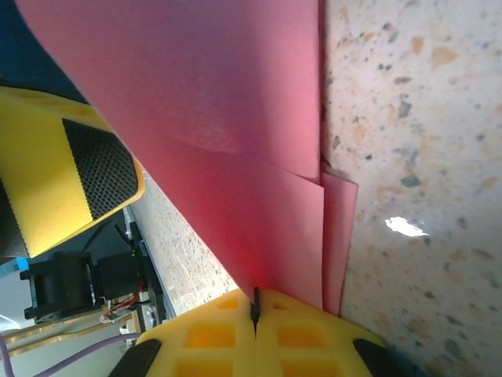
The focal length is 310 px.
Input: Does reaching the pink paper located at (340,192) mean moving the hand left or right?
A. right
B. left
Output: A
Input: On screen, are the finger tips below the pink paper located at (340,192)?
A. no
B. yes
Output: B
